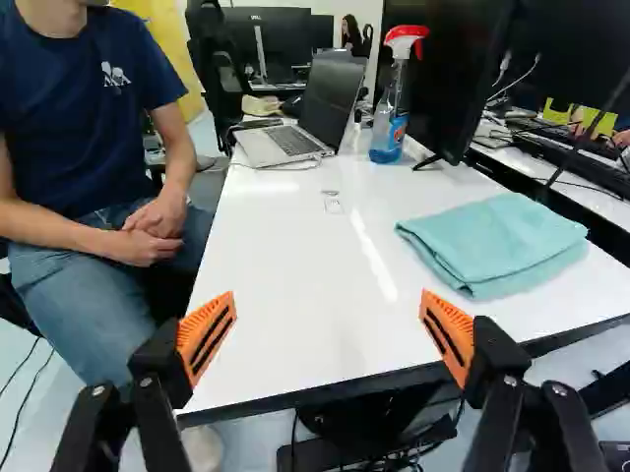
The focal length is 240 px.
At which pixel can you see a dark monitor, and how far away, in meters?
(462,78), 0.444 meters

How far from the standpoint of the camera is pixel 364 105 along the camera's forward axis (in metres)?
1.02

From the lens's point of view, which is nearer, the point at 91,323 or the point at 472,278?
the point at 472,278

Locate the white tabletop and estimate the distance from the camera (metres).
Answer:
(294, 286), 0.292 metres

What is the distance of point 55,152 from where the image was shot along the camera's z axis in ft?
1.33

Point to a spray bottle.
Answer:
(390, 107)

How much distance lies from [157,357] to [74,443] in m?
0.04

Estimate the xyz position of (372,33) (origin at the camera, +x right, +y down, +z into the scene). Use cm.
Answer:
(81.0, -351.3, 385.1)

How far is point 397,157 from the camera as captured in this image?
61.3 centimetres

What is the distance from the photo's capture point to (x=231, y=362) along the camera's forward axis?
22.2 centimetres

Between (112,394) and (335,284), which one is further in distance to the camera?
(335,284)

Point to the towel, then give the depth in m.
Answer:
(491, 241), 0.337 m

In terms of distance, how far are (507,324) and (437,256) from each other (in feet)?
0.36

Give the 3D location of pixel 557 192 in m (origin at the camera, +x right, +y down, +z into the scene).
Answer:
(0.492, -0.111, 0.484)

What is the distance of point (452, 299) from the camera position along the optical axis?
277mm

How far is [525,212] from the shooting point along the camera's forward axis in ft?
1.28

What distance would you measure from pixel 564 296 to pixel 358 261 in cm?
25.4

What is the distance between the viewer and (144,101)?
0.53 meters

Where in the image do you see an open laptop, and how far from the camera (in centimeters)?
[284, 144], 68.0 centimeters

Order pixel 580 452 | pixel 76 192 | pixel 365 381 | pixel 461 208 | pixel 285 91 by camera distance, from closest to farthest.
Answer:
pixel 580 452 < pixel 365 381 < pixel 461 208 < pixel 76 192 < pixel 285 91

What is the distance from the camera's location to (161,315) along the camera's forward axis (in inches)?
23.78

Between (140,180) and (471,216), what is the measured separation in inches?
28.37
